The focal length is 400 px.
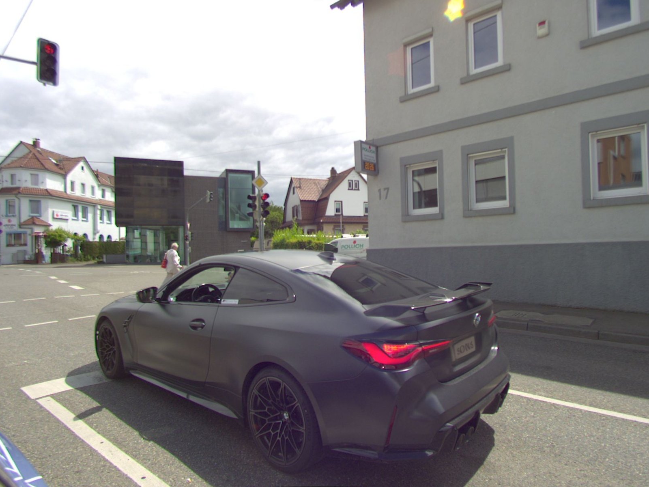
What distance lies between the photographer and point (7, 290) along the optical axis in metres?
13.6

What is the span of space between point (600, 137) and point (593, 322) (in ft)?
11.7

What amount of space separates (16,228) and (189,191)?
20000 mm

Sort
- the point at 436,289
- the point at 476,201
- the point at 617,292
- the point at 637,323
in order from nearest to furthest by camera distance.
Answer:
the point at 436,289 < the point at 637,323 < the point at 617,292 < the point at 476,201

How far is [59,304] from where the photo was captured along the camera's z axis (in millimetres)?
10283

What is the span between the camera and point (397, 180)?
422 inches

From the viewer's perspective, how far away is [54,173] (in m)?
46.5

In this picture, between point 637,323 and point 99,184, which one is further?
point 99,184

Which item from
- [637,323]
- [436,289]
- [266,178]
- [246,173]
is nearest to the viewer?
[436,289]

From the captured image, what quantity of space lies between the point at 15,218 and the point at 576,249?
51966mm

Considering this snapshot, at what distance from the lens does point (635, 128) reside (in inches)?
301

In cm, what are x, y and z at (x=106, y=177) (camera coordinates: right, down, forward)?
(-3313, -970, 6132)

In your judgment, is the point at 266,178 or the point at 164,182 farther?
the point at 164,182

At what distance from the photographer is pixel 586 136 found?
797 cm

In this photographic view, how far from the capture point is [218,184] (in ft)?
137

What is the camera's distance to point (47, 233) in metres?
44.3

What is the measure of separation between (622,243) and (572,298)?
4.35ft

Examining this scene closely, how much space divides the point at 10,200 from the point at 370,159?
1877 inches

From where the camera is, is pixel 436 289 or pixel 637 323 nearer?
pixel 436 289

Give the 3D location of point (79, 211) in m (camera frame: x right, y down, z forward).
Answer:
(-30.30, -3.88, 49.81)

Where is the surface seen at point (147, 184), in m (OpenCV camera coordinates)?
(-16.83, -5.49, 38.35)

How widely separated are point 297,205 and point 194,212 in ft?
42.3

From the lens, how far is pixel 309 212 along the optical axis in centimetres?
4739
